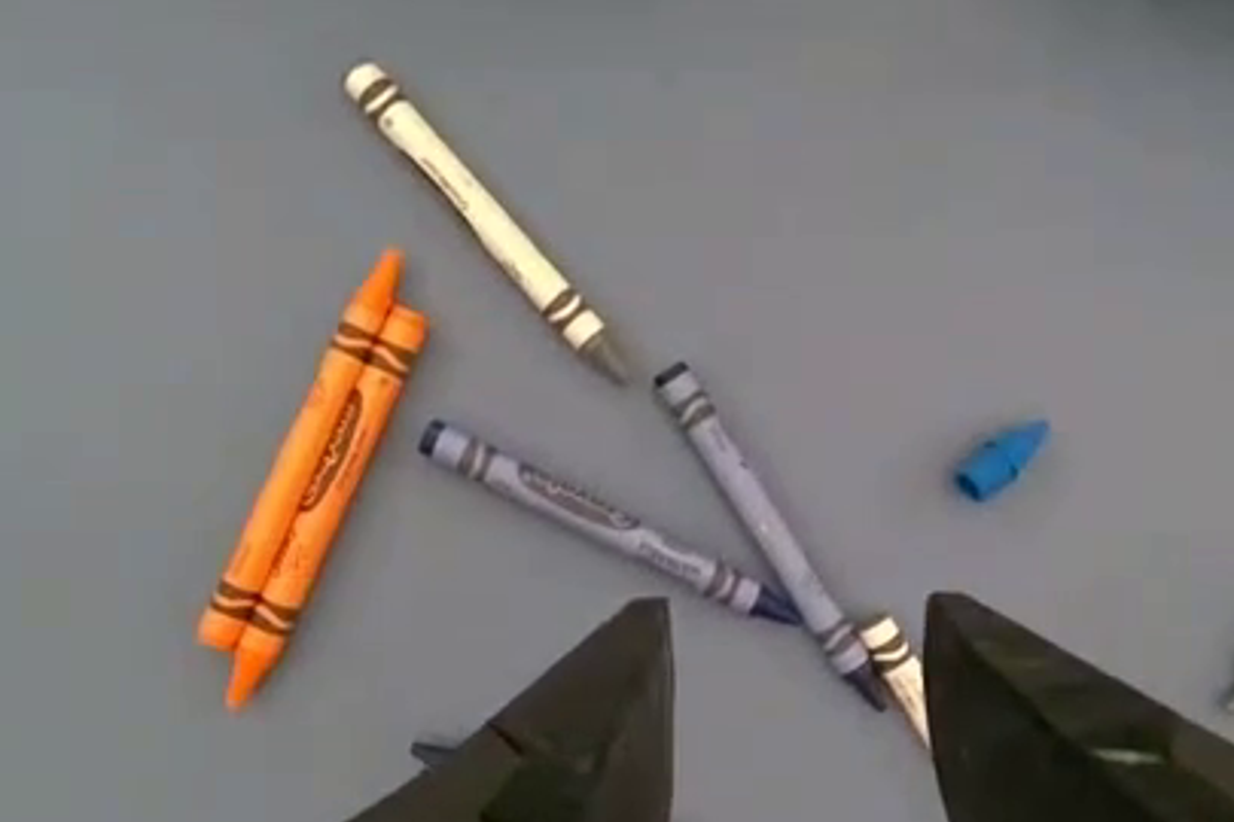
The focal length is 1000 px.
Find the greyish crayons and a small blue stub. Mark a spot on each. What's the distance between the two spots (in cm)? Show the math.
Greyish crayons: pixel (769, 525), depth ~ 22.2 cm
Small blue stub: pixel (1007, 461), depth ~ 22.7 cm
Offset in the image plane ~ 5.7 cm
Depth offset = 22.7 - 22.2 = 0.5 cm
Straight-line distance = sqrt(offset in the image plane**2 + depth offset**2) = sqrt(5.7**2 + 0.5**2) = 5.7 cm
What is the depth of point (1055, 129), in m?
0.240
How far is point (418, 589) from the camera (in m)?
0.219
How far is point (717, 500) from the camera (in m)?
0.227
